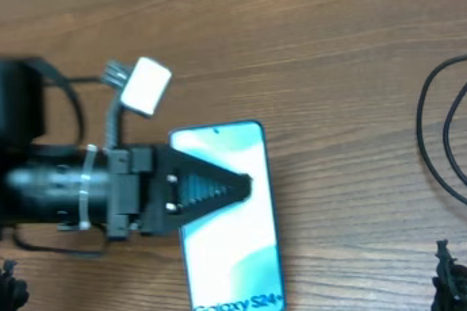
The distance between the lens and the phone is 0.35 metres.
